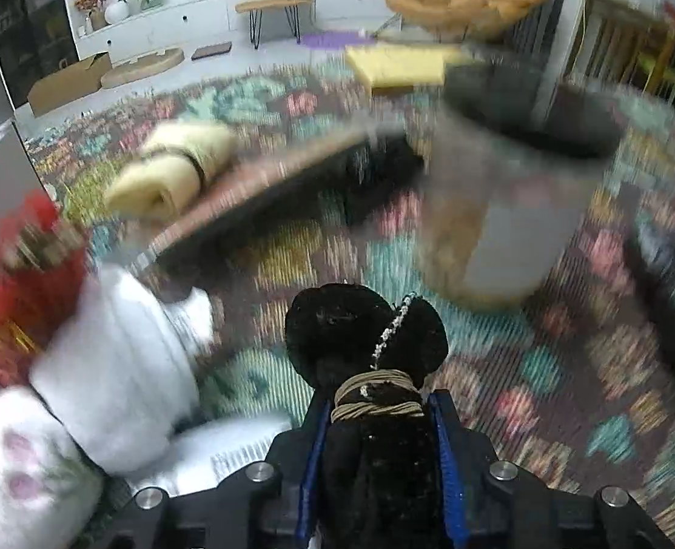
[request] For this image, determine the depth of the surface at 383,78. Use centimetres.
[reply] ~39.0 cm
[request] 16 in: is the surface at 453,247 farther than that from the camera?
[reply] no
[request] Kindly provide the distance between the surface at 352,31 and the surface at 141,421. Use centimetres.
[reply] ~283.1 cm
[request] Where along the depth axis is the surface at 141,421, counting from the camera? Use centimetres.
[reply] ~13.2 cm
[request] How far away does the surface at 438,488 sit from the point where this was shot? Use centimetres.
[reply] ~8.3 cm
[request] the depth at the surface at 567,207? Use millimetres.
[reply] ~145 mm
